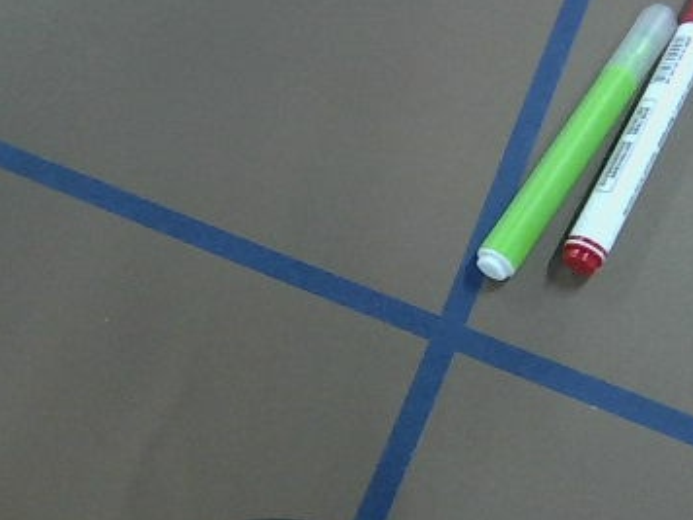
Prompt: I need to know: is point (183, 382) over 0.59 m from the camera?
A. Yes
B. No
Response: B. No

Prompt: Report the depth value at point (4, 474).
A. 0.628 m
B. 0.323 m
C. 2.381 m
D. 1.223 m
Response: B. 0.323 m

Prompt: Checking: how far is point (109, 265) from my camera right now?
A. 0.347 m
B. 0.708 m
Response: A. 0.347 m

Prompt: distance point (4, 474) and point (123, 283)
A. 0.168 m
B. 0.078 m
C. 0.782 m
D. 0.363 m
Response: B. 0.078 m

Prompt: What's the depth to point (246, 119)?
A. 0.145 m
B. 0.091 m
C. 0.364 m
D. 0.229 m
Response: C. 0.364 m

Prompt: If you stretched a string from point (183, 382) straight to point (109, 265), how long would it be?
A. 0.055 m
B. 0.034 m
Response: A. 0.055 m

